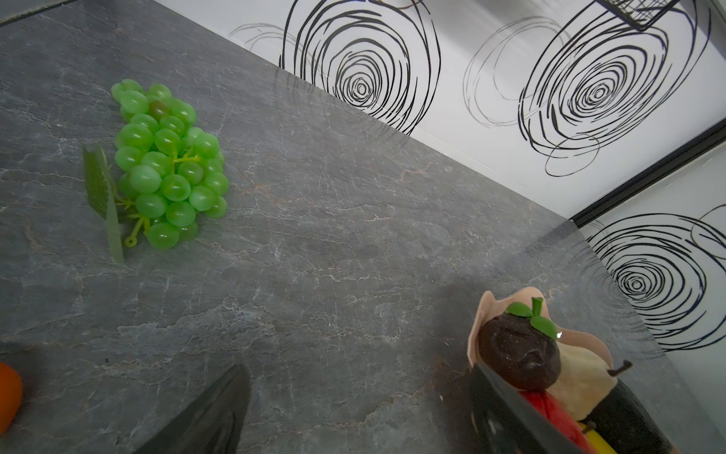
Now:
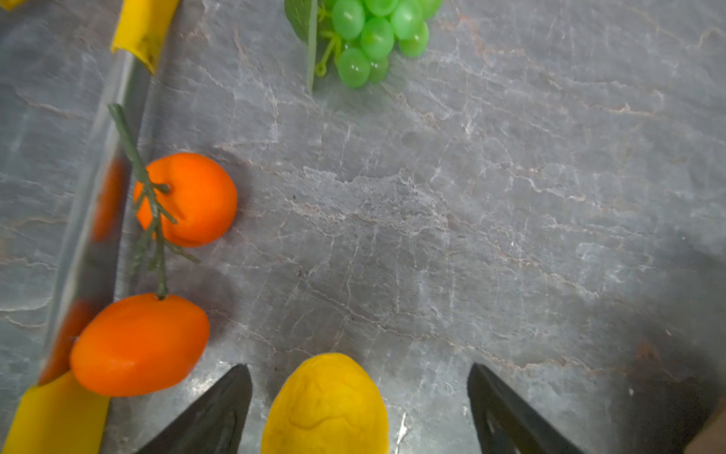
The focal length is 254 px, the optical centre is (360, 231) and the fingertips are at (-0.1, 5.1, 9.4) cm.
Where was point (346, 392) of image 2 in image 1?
out of view
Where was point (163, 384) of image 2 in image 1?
out of view
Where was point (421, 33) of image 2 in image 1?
[218, 203]
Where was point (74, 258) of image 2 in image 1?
out of view
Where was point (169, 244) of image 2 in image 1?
out of view
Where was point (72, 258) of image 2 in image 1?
out of view
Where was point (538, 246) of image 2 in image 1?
[348, 319]
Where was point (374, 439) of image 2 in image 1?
out of view
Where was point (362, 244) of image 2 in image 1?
[193, 377]
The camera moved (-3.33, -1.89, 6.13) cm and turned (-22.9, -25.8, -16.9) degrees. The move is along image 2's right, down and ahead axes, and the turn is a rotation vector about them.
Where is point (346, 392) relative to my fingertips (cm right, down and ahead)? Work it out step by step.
In image 1: out of view, so can't triangulate
Estimated depth ~ 10.4 cm
Right of the camera ~ -0.6 cm
Down from the camera ~ 6.2 cm
Offset = (right, down, depth) - fingertips = (-0.6, 6.2, 10.4) - (-0.1, 5.1, 9.4) = (-0.5, 1.1, 1.0) cm
Would closing now pinch that exact spot? maybe
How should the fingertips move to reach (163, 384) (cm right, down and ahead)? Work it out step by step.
In image 1: out of view, so can't triangulate
Estimated depth ~ 10.2 cm
Right of the camera ~ -8.0 cm
Down from the camera ~ 5.8 cm
Offset = (right, down, depth) - fingertips = (-8.0, 5.8, 10.2) - (-0.1, 5.1, 9.4) = (-7.9, 0.7, 0.8) cm
Would closing now pinch that exact spot? no
